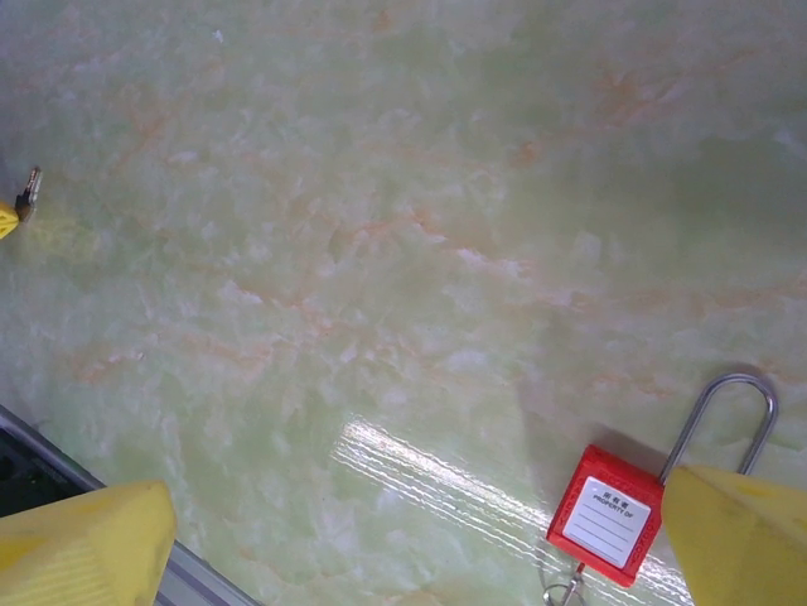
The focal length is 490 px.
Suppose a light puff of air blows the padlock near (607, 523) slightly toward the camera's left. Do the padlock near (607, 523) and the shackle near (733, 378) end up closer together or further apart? Further apart
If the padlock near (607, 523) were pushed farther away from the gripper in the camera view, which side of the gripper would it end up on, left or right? Right
